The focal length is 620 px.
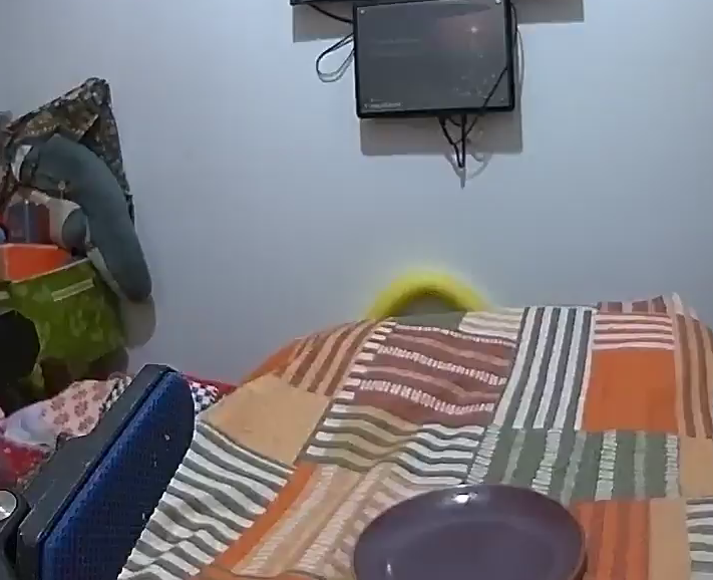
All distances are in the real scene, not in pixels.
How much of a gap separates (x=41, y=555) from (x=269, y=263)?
169.8 cm

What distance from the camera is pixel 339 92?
1576 millimetres

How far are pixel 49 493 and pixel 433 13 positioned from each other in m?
1.481

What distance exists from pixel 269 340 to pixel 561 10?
1221 millimetres

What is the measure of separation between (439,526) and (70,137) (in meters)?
1.640

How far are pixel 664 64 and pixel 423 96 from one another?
0.614m

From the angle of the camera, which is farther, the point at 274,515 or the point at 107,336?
the point at 107,336

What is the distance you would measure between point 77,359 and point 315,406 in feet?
3.946

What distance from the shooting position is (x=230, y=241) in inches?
69.92

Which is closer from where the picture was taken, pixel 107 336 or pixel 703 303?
pixel 703 303

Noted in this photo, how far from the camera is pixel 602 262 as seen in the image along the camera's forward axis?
4.912ft

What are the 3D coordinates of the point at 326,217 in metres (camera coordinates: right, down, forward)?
(-0.082, -0.195, 1.673)

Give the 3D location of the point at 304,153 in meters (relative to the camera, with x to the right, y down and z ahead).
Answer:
(-0.145, -0.365, 1.646)

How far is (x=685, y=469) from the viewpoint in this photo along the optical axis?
1.904ft

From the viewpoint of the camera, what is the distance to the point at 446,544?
513mm

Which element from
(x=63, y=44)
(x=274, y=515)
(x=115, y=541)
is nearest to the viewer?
(x=115, y=541)

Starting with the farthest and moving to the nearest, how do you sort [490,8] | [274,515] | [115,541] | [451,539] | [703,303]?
[703,303] > [490,8] > [274,515] > [451,539] > [115,541]

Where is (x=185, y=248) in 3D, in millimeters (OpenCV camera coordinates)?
(-521, -114, 1827)

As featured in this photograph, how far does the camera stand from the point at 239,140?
1.692 meters

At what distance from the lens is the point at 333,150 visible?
5.319ft

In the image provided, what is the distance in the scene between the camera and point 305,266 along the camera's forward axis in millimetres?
1729

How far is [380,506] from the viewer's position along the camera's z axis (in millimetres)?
591

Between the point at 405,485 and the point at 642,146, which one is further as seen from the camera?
the point at 642,146
